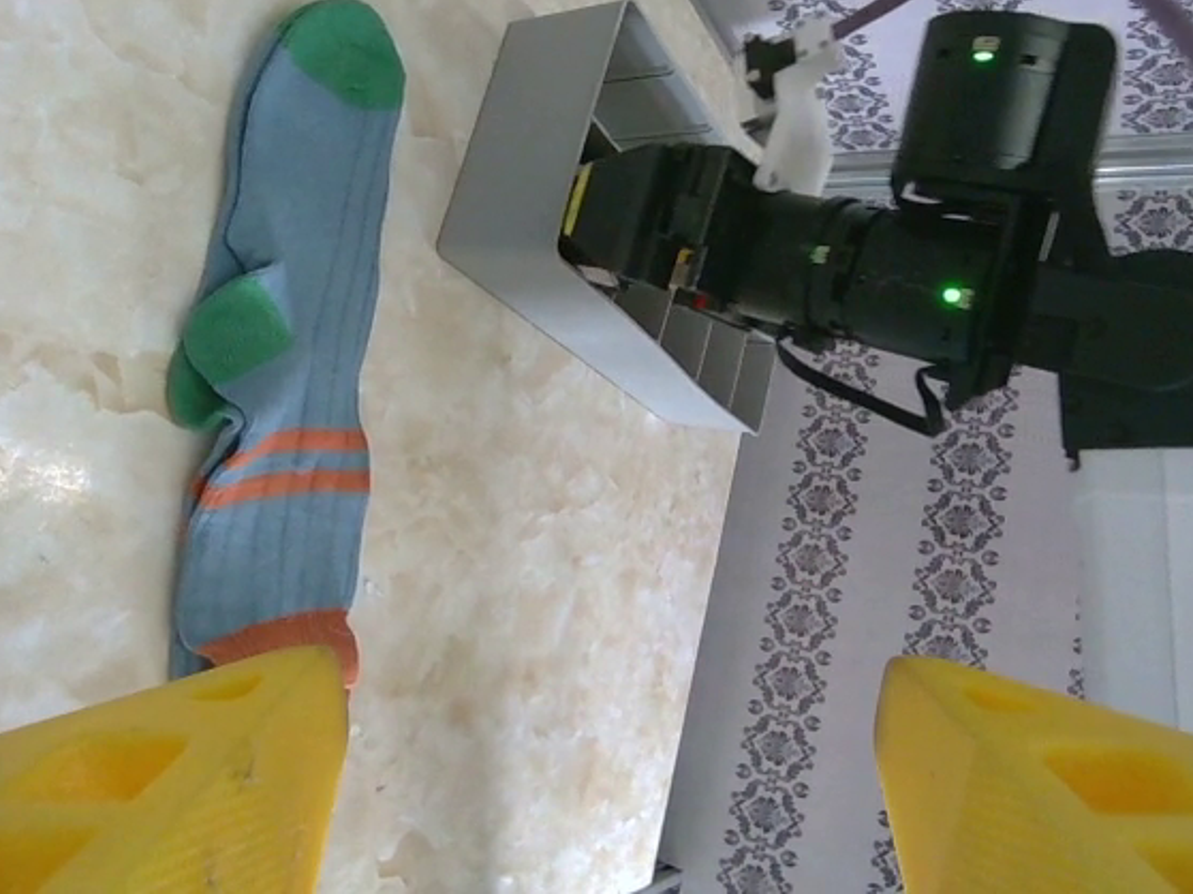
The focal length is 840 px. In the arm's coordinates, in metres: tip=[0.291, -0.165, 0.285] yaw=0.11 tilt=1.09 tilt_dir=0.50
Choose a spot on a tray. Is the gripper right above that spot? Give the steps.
Tray: at (524, 167)
Going straight down, the gripper lands: left of the picture
Error right in the picture ≈ 0.282 m
Error up in the picture ≈ 0.110 m
Picture right, in the arm's axes = (cos(yaw), sin(yaw)) = (cos(0.11), sin(0.11)) = (0.994, 0.110)
Picture up, in the arm's axes = (-sin(yaw), cos(yaw)) = (-0.110, 0.994)
Move = error right × picture right + error up × picture up = 0.282 × (0.994, 0.110) + 0.110 × (-0.110, 0.994) = (0.268, 0.140) m
Goal = tip + move = (0.291, -0.165) + (0.268, 0.140) = (0.559, -0.025) m
Length of the move = √(0.268² + 0.140²) = 0.302 m
Lined up (within 0.02 m)? 0.302 ≥ 0.02, so no
